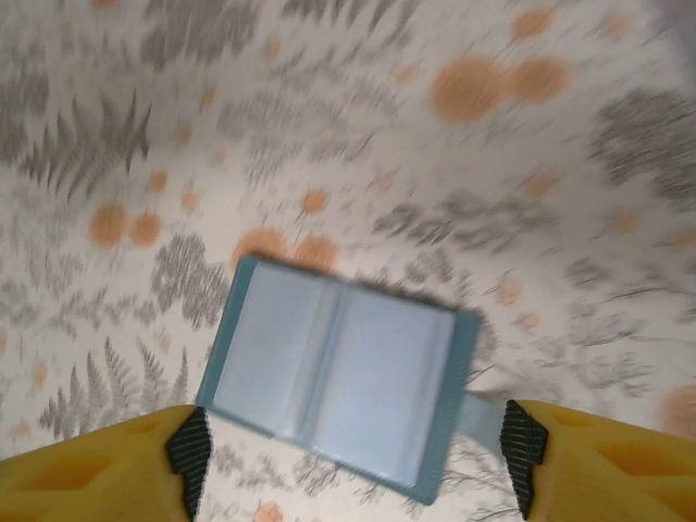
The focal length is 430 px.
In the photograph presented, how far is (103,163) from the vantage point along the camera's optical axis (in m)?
0.358

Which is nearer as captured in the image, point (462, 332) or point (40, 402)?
point (462, 332)

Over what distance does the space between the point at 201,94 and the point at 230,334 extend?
195 mm

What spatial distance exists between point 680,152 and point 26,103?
533mm

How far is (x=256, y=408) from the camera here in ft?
0.855

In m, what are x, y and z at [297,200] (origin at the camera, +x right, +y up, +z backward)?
(-0.037, 0.041, -0.290)

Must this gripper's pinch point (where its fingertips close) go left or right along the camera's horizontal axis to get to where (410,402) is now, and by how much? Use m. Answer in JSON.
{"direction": "right", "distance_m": 0.031}

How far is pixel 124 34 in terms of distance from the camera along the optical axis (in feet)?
1.252

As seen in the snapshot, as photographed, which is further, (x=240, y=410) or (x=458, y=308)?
(x=240, y=410)

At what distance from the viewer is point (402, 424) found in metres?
0.232

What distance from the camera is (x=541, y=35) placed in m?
0.256

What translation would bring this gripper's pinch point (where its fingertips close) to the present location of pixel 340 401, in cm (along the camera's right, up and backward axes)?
(-0.7, -4.6, -15.1)

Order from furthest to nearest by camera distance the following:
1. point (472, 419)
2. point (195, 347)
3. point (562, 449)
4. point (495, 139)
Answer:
point (195, 347), point (495, 139), point (472, 419), point (562, 449)

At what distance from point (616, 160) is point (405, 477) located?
0.680ft

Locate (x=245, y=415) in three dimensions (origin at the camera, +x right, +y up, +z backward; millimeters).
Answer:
(-66, -96, -262)

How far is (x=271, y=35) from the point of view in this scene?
0.325m

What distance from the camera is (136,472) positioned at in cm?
6.5

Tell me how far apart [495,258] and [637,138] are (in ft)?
0.326

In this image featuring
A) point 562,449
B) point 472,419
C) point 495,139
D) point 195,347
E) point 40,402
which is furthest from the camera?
point 40,402

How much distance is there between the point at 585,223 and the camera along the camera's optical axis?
22.8 centimetres

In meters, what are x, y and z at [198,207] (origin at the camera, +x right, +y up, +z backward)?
(-0.114, 0.040, -0.316)

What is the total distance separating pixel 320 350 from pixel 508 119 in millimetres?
179

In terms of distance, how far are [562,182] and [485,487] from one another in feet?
0.559

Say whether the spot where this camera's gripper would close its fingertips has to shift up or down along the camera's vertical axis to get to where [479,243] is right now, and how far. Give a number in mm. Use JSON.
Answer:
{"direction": "up", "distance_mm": 46}

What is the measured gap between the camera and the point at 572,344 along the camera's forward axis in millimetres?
220

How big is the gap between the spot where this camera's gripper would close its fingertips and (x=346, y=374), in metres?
0.156

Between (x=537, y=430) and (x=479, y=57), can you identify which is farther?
(x=479, y=57)
